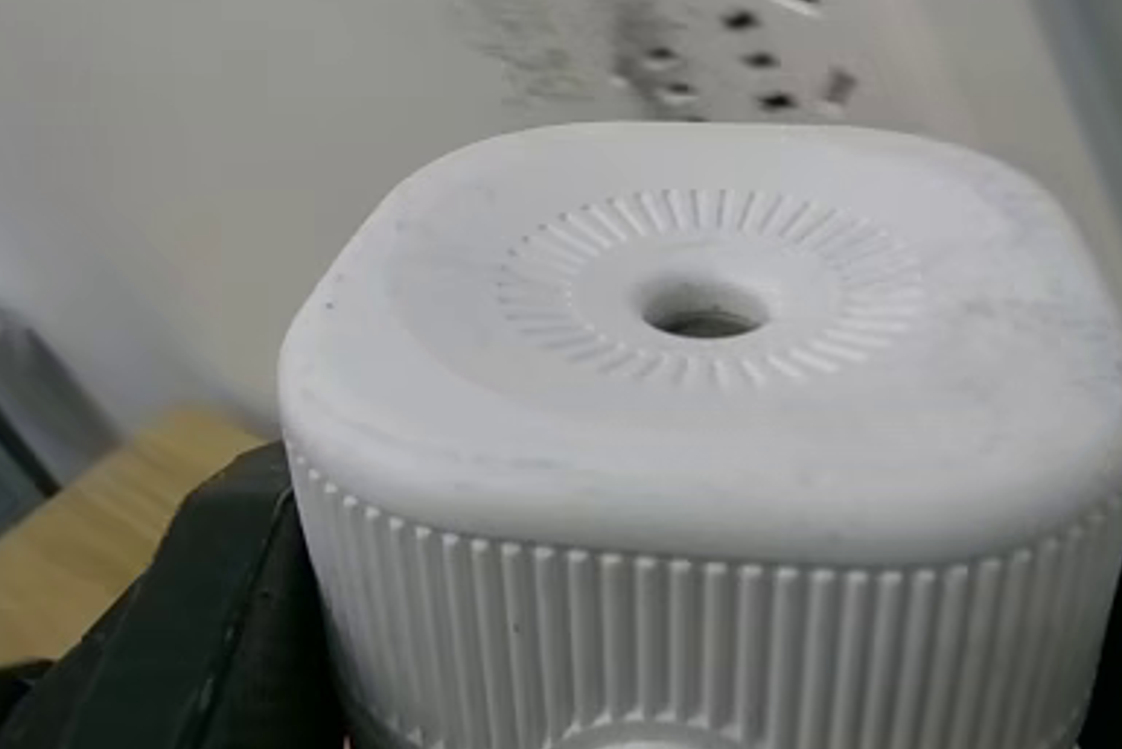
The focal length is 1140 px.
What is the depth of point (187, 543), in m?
0.07
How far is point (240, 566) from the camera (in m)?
0.07
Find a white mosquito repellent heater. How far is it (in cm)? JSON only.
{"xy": [721, 444], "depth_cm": 6.4}
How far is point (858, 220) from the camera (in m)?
0.09
